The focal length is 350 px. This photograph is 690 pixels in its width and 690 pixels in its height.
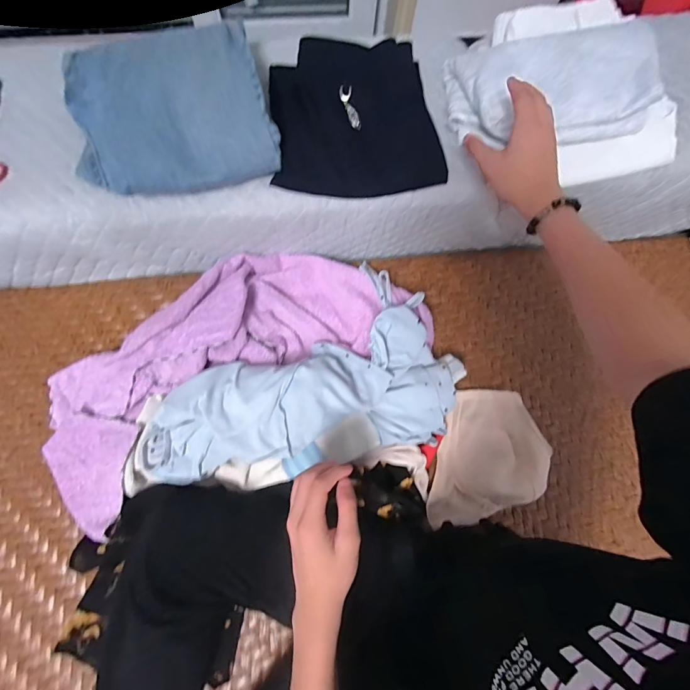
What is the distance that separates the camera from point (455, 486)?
0.543 meters

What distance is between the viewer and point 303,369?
0.482m

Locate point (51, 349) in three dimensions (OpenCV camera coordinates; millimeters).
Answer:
(-488, 7, 587)

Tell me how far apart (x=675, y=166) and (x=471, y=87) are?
330mm

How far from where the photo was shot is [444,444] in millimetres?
564

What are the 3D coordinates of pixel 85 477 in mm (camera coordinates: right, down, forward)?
(-376, 192, 510)

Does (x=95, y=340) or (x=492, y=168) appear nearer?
(x=492, y=168)

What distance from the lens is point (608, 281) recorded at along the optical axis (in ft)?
1.113

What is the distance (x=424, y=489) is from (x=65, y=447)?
53.3cm

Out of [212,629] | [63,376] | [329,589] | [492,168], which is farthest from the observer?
[63,376]

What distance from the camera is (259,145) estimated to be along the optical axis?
1.449 ft

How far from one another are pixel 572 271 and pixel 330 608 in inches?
15.85

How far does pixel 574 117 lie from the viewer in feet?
1.549

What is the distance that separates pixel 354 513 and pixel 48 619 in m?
0.489

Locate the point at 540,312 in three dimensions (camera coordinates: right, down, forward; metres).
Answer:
(0.352, -0.058, 0.635)

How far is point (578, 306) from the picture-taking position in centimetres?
36.2

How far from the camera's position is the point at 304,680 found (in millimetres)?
308

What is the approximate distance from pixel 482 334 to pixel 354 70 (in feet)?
1.479

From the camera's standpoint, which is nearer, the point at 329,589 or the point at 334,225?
the point at 329,589

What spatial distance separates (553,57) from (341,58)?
29.2 centimetres

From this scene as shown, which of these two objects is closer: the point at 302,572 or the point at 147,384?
the point at 302,572

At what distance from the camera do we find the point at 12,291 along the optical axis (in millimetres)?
620

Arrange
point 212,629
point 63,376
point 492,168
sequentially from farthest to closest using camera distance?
1. point 63,376
2. point 212,629
3. point 492,168
